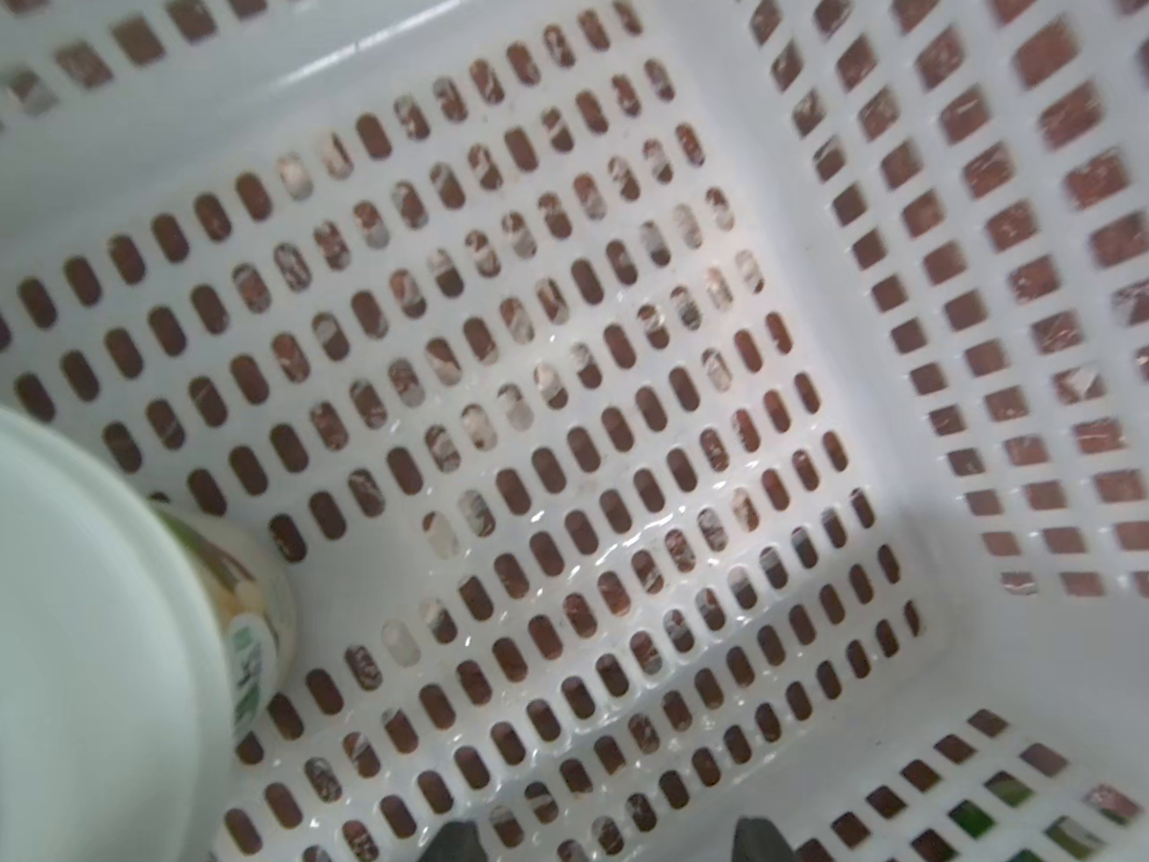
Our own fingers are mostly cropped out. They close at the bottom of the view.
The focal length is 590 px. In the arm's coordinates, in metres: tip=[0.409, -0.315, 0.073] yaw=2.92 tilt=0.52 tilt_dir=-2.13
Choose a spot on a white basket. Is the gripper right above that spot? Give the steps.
White basket: at (111, 108)
Going straight down, the gripper lands at: (567, 737)
Gap right in the picture: about -0.090 m
Gap up in the picture: about 0.124 m
Picture right, in the arm's axes = (cos(yaw), sin(yaw)) = (cos(2.92), sin(2.92)) = (-0.976, 0.220)
Picture up, in the arm's axes = (-sin(yaw), cos(yaw)) = (-0.220, -0.976)
Move = gap right * picture right + gap up * picture up = -0.090 * (-0.976, 0.220) + 0.124 * (-0.220, -0.976) = (0.061, -0.141) m
Target = tip + move = (0.409, -0.315) + (0.061, -0.141) = (0.470, -0.456) m
Distance to move = sqrt(0.061^2 + (-0.141)^2) = 0.154 m
Lined up (within 0.02 m)? 0.154 >= 0.02, so no
